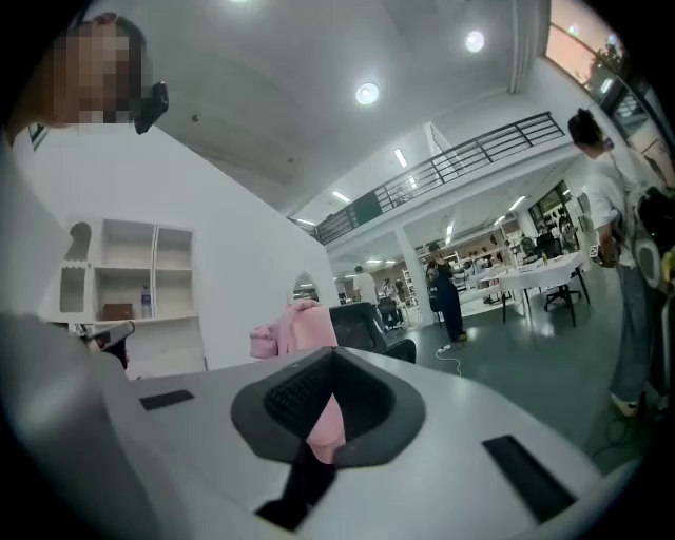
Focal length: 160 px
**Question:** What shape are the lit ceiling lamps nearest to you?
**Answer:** Round

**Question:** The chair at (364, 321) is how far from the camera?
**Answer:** about 1.6 feet

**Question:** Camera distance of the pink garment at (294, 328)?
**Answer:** about 0.9 feet

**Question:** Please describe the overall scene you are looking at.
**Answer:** You are in a large, bright indoor space with white walls, a dark floor and an upper level with a railing. A pink garment is draped near a black chair, and white shelves stand against the wall on the left. Several people are standing around, with tables and more furniture in the background.

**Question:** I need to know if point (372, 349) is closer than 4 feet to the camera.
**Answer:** yes

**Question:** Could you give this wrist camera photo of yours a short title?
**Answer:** Busy workspace beneath a railed balcony

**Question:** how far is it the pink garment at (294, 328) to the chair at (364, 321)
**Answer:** about 0.8 feet

